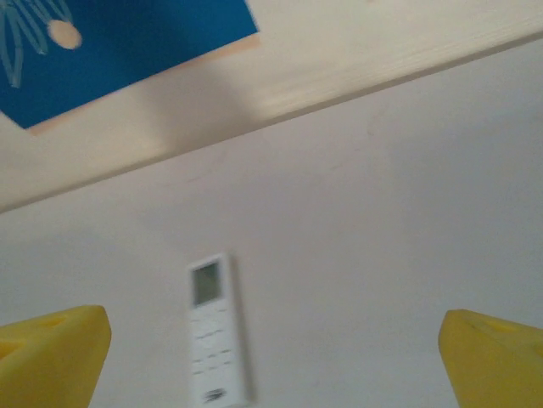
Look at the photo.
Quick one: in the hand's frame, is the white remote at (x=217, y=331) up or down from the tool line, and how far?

down by 19.3 cm

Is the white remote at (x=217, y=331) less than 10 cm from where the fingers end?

no

